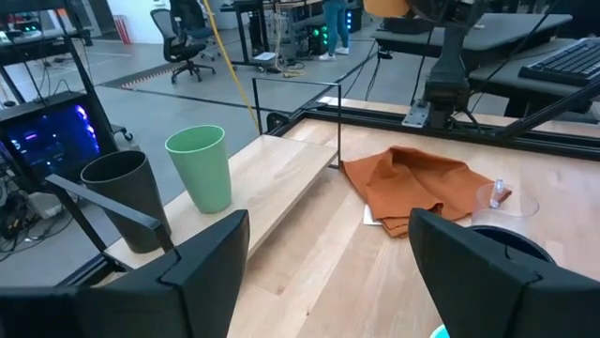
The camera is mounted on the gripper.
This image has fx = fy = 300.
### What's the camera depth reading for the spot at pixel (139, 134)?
303.5 cm.

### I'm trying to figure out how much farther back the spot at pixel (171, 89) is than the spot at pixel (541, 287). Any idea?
412.1 cm.

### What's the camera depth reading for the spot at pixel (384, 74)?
356.2 cm.

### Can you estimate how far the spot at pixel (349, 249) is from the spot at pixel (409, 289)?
10.3 cm.

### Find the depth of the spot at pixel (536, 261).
6.7 cm.

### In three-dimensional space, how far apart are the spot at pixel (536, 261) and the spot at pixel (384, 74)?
379.6 cm.

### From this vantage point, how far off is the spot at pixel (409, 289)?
39.8 cm.

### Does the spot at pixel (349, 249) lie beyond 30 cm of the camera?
Yes.

